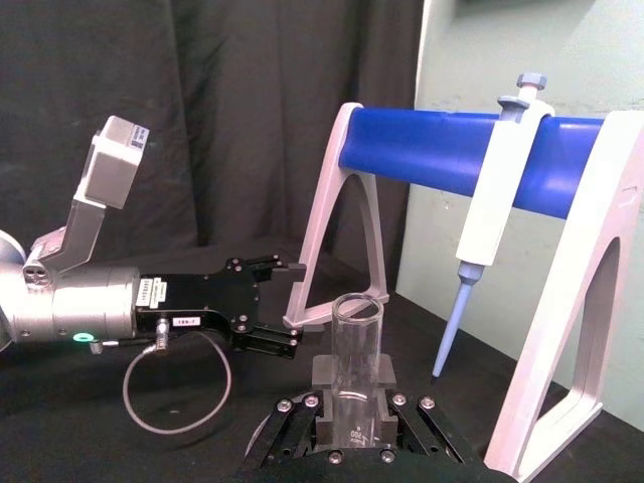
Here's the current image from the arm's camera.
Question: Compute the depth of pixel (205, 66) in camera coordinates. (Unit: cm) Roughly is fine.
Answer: 70 cm

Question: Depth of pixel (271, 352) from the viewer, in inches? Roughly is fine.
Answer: 13 in

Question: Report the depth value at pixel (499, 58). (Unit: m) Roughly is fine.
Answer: 0.72 m

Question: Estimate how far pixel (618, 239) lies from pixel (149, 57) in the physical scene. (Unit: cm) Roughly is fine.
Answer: 67 cm

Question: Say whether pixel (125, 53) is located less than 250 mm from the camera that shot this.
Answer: No

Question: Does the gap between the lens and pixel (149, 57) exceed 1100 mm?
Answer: No

